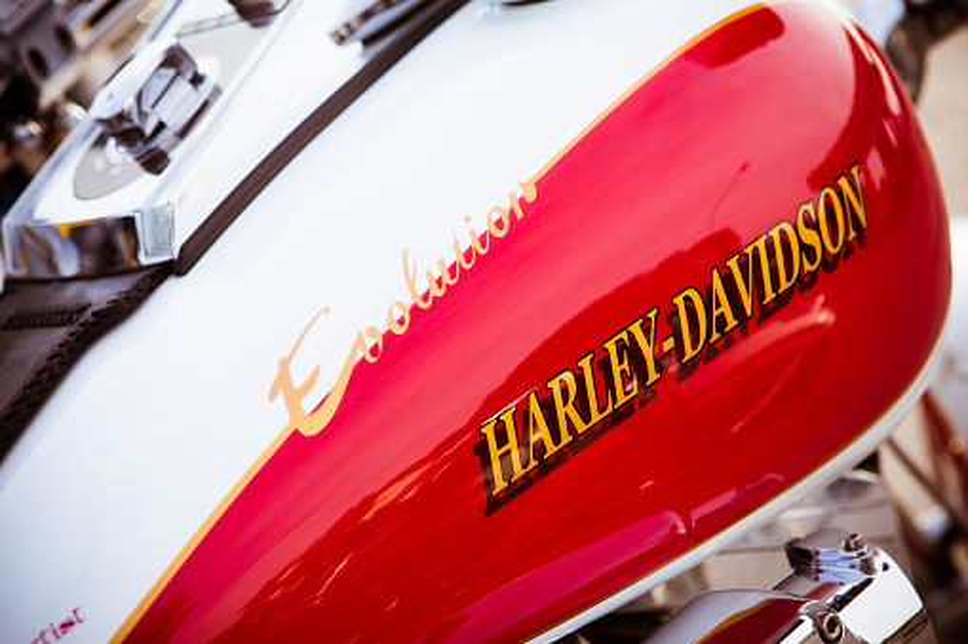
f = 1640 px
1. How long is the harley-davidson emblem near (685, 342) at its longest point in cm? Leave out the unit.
21.0
